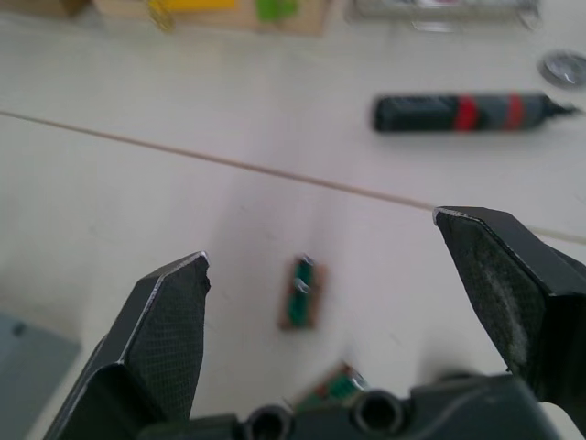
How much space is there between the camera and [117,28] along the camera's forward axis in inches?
15.09

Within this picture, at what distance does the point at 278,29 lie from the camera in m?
0.39

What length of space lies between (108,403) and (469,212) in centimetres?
8.5

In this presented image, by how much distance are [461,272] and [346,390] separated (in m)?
0.15

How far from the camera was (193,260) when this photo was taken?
0.10 metres

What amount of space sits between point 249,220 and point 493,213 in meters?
0.20

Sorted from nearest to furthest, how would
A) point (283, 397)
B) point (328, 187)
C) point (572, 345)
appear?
point (572, 345) → point (283, 397) → point (328, 187)

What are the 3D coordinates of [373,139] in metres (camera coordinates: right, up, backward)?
(0.069, 0.070, -0.319)

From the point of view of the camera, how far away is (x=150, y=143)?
0.988 feet

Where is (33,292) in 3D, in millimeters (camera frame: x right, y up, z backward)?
(-170, -48, -229)

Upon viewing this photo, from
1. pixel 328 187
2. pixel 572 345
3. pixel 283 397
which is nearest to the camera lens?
pixel 572 345

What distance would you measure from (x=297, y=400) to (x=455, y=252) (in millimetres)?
152

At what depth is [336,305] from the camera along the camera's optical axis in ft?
0.78

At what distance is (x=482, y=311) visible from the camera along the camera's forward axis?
8.2 cm

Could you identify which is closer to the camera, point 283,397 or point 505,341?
point 505,341

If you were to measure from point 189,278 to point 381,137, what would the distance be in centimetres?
26.5

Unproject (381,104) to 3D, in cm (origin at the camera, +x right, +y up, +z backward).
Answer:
(7.3, 9.8, -30.7)

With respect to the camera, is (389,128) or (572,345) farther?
(389,128)

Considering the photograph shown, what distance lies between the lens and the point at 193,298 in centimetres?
9.3

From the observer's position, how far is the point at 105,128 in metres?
0.31

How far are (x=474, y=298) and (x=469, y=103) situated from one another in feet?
0.88

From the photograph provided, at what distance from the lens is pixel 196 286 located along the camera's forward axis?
3.84 inches

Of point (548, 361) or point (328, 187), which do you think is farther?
point (328, 187)
